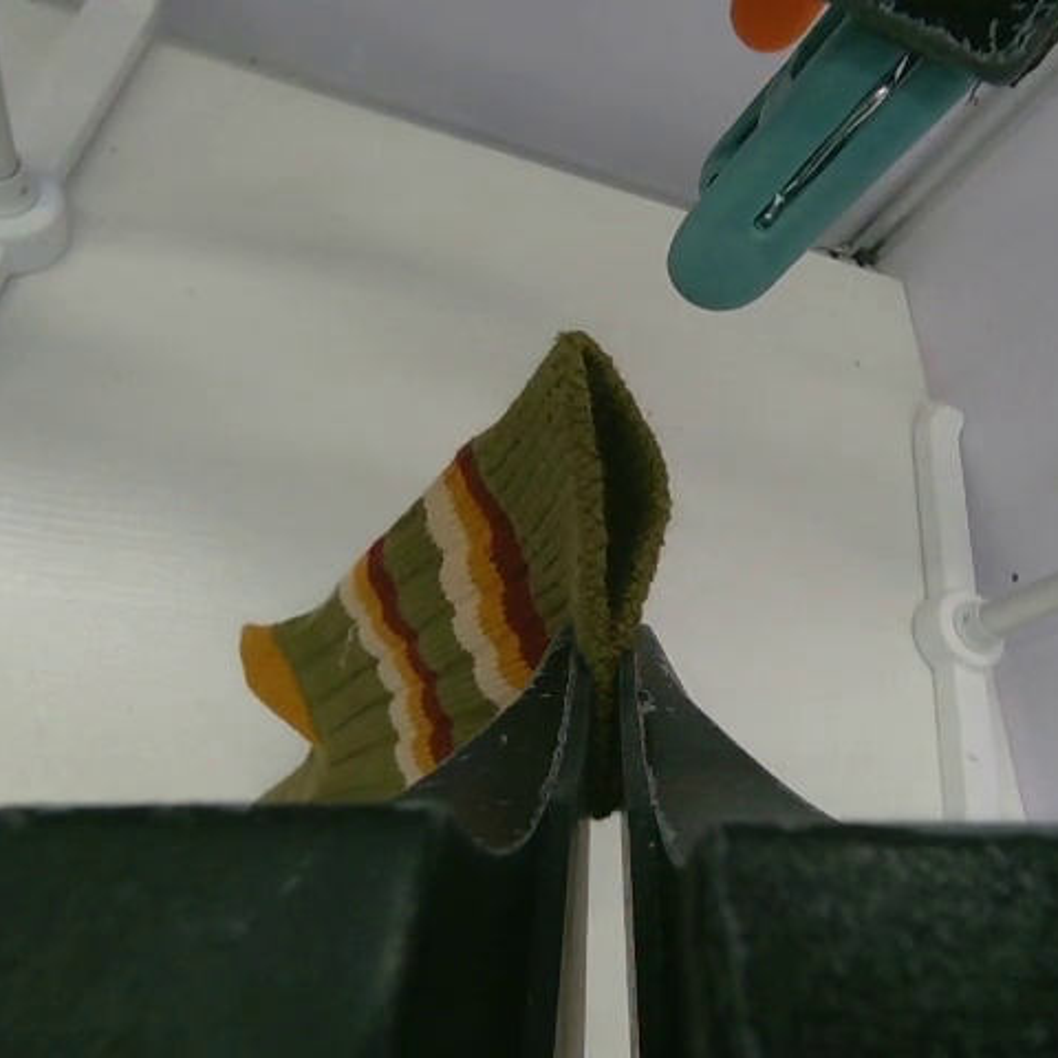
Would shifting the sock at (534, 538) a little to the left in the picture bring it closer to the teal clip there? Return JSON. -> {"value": "no"}
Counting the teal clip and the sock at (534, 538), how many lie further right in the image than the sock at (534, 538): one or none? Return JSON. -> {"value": "one"}
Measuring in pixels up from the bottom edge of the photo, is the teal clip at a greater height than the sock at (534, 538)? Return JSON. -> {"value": "yes"}
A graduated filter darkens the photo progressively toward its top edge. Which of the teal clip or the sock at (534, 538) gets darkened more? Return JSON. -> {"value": "the teal clip"}
